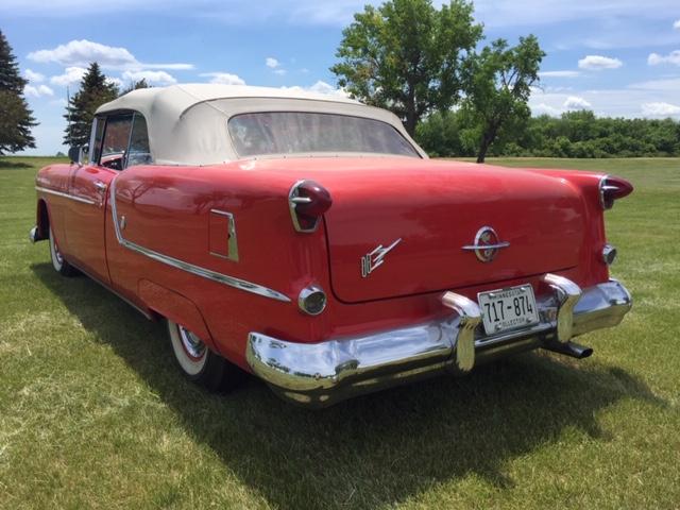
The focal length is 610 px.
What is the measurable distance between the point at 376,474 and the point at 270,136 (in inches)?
73.9

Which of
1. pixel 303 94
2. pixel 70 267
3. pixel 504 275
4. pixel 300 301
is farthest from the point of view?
pixel 70 267

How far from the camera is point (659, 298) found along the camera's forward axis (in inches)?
202

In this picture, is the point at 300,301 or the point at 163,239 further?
the point at 163,239

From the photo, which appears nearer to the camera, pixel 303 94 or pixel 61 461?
pixel 61 461

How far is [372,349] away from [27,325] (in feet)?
10.2

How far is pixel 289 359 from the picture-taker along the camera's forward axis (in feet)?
7.22

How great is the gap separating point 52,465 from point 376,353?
1.44 meters

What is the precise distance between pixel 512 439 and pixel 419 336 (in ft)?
2.40

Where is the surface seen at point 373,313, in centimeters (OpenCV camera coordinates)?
(13, 23, 239)

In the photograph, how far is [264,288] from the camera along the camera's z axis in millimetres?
2336

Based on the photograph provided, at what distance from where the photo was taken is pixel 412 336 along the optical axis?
2396mm

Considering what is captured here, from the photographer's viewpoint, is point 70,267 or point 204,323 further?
point 70,267

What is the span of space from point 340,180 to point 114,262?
1997 mm

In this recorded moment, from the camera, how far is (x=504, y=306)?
265 cm

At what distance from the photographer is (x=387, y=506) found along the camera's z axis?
7.30ft

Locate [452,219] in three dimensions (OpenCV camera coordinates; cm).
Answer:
(47, -15, 255)

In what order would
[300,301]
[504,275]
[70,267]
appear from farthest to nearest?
[70,267] → [504,275] → [300,301]

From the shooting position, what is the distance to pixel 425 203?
2.49 metres

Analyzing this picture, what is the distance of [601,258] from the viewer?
315 centimetres

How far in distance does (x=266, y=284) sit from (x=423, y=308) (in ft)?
2.20

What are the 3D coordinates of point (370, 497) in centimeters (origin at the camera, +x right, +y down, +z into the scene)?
(11, 91, 228)

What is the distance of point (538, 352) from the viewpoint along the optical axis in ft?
12.4
